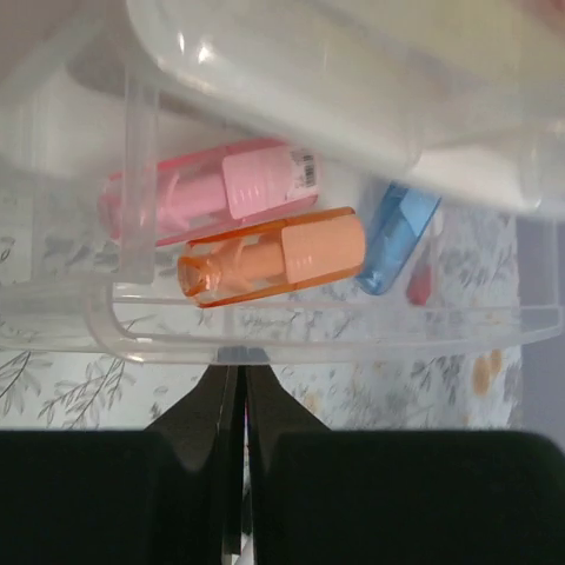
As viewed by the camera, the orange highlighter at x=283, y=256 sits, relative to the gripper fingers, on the right.
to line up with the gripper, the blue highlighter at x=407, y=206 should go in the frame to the left.
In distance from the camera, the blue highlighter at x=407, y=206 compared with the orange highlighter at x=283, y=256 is farther.
